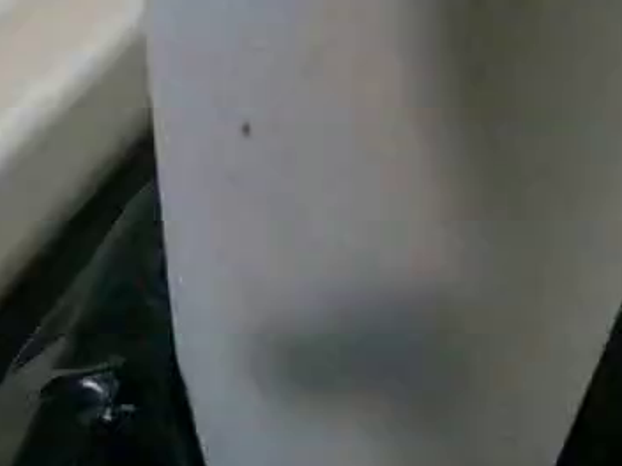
Operator: Judging by depth only, is the surface at 509,435 nearer to the viewer than the tube near 437,129?
Robot: no
Operator: Can you tell me which is farther away, the surface at 165,442 or the surface at 527,55?
Robot: the surface at 165,442
Operator: distance from camera to the surface at 561,161?
Robot: 48 mm
Operator: Estimate the camera's range to the surface at 578,293.
Robot: 57 mm
